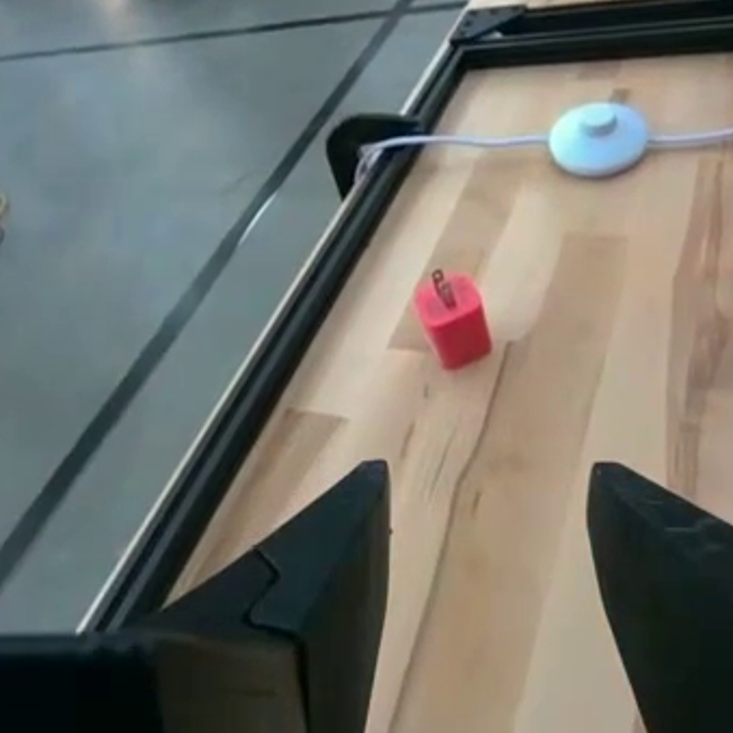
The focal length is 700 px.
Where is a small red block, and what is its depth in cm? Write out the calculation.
Pixel: (455, 318)
Edge pixels: (432, 274), (475, 359)
Apparent size = √((475 − 432)² + (359 − 274)²) = 95 px
Physical size ≈ 5.5 cm
Depth = focal length × physical size / apparent size = 700 × 5.5 / 95 = 40.5 cm
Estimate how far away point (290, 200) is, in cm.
230.6
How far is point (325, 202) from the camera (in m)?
2.26
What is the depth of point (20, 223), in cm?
266.1
